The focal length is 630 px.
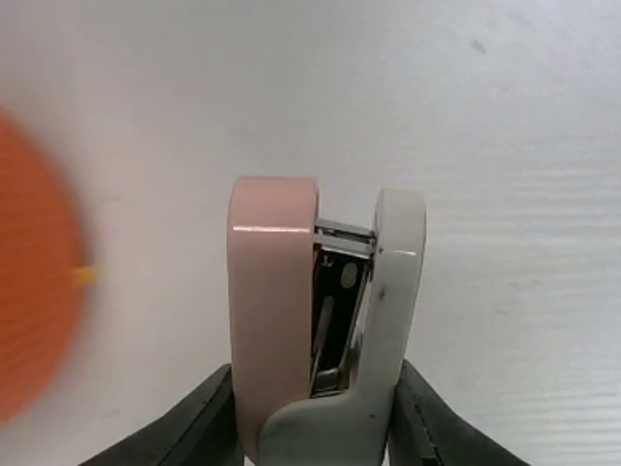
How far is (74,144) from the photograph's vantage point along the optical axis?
0.24 meters

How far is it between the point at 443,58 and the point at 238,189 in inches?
4.72

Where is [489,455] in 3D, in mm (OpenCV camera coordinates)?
(25, 31, 85)

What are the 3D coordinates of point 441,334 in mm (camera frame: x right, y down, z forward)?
(48, 37, 226)

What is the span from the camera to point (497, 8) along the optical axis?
8.14 inches

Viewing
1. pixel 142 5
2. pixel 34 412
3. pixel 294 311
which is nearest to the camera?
pixel 294 311

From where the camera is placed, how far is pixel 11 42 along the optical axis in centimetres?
24.0

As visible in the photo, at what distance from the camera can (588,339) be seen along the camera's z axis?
0.709 ft

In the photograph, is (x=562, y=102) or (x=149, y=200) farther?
(x=149, y=200)

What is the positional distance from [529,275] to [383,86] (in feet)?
0.27

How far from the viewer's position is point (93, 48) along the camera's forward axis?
0.23 meters

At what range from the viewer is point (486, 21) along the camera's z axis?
0.682 feet

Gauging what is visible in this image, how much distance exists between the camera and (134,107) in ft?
0.77

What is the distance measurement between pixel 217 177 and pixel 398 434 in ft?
0.47

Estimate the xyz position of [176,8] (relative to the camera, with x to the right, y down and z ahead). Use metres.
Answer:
(-0.046, -0.077, 0.226)

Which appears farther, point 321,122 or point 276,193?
point 321,122

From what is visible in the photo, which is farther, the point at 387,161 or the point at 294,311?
the point at 387,161

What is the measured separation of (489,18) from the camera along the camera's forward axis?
208 mm

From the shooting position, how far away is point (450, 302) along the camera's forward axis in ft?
0.73

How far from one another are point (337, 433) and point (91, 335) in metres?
0.16

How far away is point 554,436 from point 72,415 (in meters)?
0.19

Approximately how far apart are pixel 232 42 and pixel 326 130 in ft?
0.14

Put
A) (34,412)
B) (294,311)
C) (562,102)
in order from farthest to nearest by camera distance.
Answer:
(34,412) > (562,102) > (294,311)
